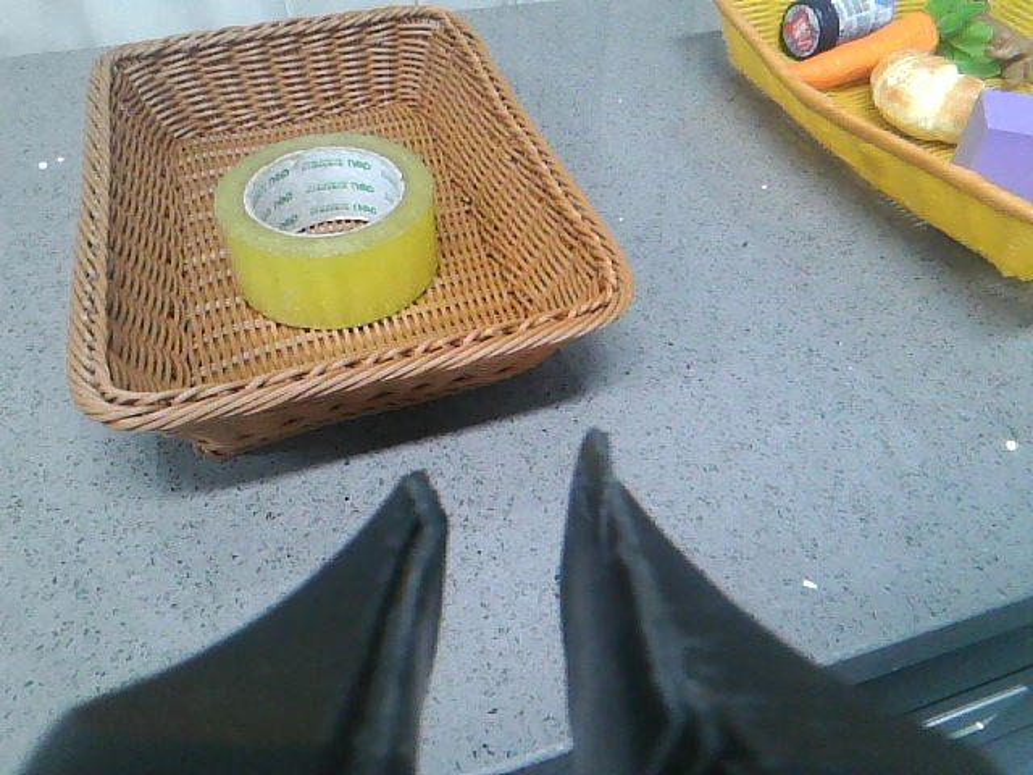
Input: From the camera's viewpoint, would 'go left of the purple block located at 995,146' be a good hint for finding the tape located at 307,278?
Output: yes
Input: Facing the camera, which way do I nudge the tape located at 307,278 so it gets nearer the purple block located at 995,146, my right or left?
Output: left
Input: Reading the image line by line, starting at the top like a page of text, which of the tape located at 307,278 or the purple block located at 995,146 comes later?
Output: the tape
